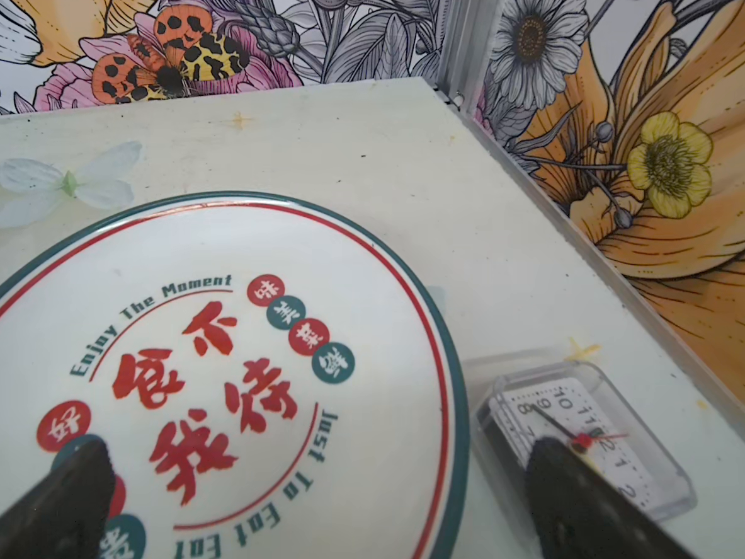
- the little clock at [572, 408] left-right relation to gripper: right
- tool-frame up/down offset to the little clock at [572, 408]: 0.06m down
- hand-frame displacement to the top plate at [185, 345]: 0.06m to the left, 0.04m down, 0.08m forward
